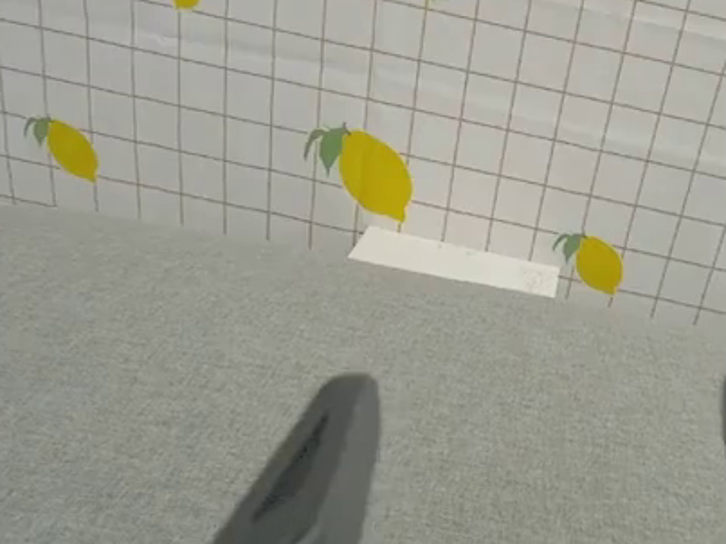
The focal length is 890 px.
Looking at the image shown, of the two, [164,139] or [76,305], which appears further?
[164,139]

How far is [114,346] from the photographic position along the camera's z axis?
368 millimetres

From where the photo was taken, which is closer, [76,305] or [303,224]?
[76,305]

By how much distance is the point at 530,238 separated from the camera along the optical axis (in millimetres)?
946

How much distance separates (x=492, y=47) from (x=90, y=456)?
66.4 centimetres

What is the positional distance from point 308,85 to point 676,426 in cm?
67.3

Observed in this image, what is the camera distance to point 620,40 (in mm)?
833

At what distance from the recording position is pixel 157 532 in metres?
0.278

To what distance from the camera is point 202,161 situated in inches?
39.69

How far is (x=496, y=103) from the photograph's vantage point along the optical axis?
2.928 ft

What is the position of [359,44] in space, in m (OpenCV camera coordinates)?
(-0.001, -0.225, 0.904)

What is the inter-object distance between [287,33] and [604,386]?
0.647 metres

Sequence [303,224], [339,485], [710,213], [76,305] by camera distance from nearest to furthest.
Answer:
[339,485]
[76,305]
[710,213]
[303,224]

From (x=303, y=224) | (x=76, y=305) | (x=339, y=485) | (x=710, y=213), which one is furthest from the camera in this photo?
(x=303, y=224)

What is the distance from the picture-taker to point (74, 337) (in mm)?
375

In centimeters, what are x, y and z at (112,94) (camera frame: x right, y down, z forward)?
(-25.7, -18.5, 99.9)

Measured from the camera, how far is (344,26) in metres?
0.899

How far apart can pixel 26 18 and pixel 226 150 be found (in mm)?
233

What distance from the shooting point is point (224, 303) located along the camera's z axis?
406 mm

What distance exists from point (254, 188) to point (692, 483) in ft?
2.487

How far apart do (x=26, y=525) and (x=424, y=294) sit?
211mm

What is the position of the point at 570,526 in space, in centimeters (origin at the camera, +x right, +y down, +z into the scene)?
(6.8, 8.4, 28.2)
